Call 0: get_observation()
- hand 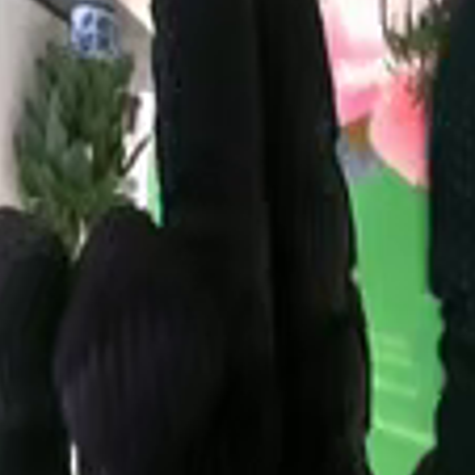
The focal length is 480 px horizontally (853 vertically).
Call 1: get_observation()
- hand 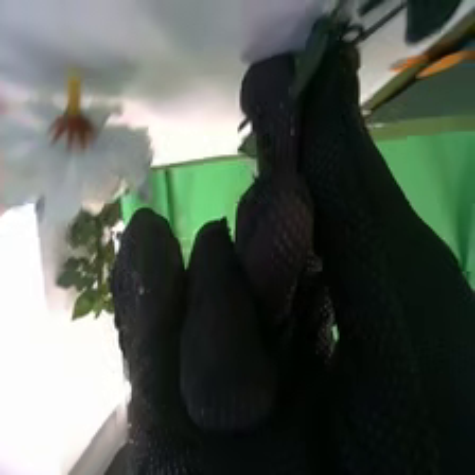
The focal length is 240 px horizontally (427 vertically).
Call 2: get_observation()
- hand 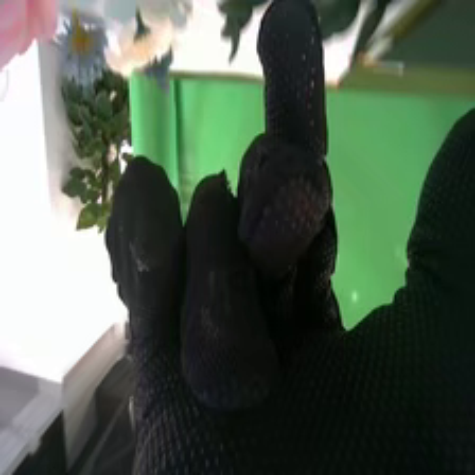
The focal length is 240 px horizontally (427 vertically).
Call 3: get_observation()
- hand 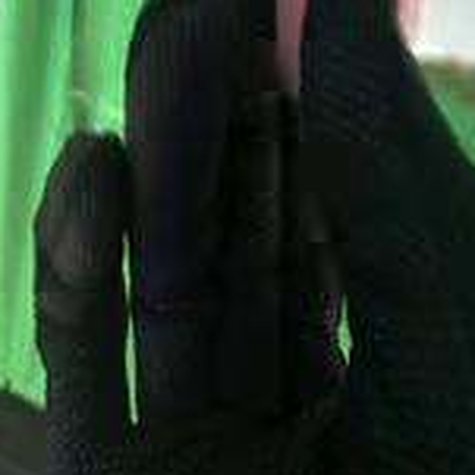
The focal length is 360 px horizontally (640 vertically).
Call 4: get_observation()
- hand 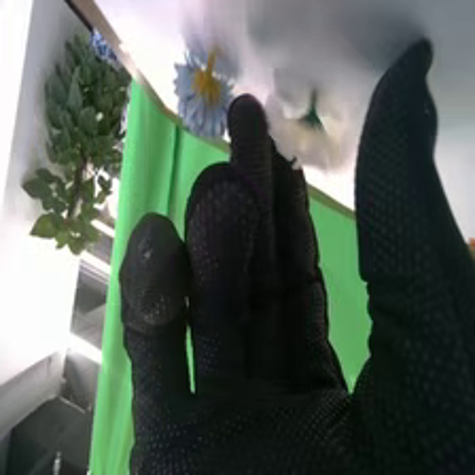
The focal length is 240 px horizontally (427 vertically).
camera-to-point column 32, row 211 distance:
2.43 m
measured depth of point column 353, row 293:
1.11 m
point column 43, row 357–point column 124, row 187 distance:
2.72 m
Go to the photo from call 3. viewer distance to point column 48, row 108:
1.19 m
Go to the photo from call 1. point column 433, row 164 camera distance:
1.01 m
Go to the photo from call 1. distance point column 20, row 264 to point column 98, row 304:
0.73 m
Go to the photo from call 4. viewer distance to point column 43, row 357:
2.96 m
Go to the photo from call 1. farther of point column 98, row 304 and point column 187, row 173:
point column 98, row 304
